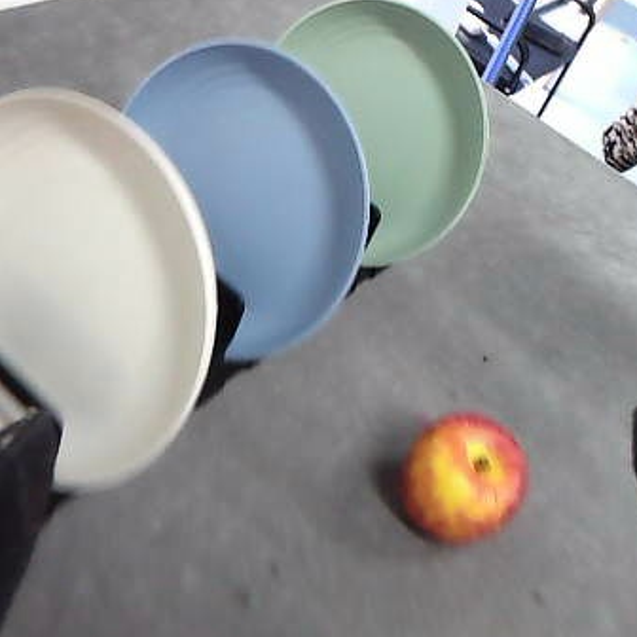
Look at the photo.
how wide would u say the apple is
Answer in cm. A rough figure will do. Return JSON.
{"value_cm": 7}
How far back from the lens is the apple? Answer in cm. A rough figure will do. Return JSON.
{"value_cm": 50}
